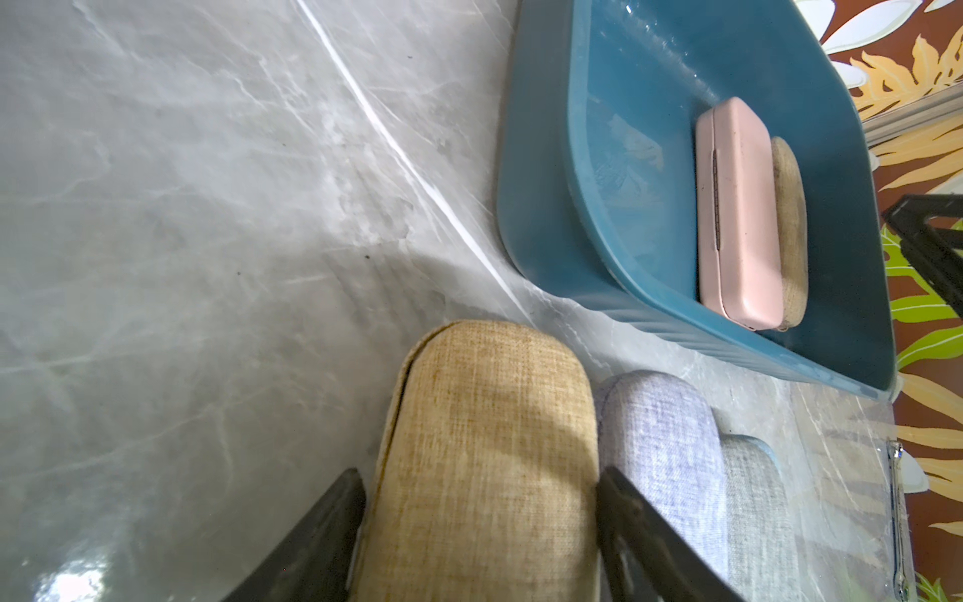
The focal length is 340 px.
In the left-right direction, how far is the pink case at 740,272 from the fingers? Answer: right by 7.1 inches
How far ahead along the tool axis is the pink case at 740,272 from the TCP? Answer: 6.0 inches
